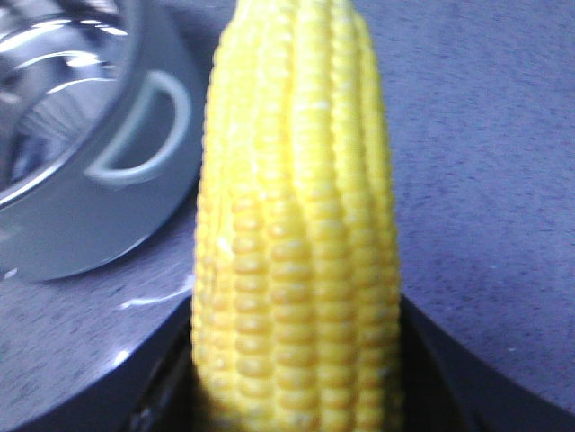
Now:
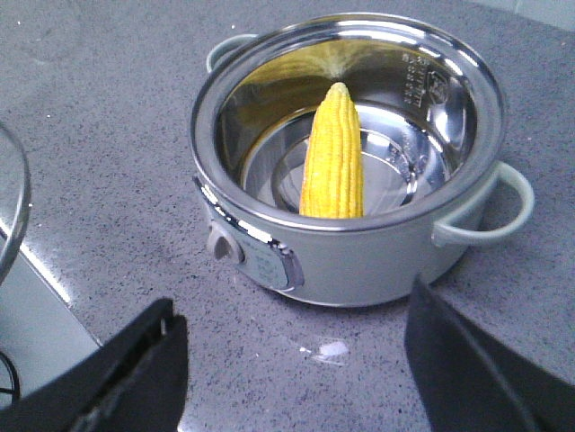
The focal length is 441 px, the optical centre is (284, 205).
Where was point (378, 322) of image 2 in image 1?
[137, 269]
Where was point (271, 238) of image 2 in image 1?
out of view
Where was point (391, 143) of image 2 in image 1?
[99, 64]
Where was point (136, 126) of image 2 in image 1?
out of view
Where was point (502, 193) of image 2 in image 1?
hidden
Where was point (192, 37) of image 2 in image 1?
out of view
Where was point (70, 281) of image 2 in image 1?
out of view
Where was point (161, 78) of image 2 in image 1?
out of view
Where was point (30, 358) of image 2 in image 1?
out of view
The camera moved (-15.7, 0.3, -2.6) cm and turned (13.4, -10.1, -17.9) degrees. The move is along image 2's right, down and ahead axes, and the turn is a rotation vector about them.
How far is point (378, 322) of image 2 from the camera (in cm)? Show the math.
In image 1: (137, 269)
Lens distortion: small
Corrected for the turn = (137, 269) rotated by (-13.4, 10.1, 17.9) degrees = (185, 335)
Parallax in x = 185 − 378 = -193 px
Pixels from centre = 185 − 284 = -99 px
Depth = (focal length × move right − pixels from centre × move ahead) ÷ parallax = (441 × (-15.7) − (-99) × (-2.6)) ÷ (-193) = (-6923.7 − 257.4) ÷ (-193) = -7181.1 ÷ (-193) = 37.2 cm
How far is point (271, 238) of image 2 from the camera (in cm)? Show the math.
In image 1: out of view, so can't triangulate
Depth ≈ 29.9 cm
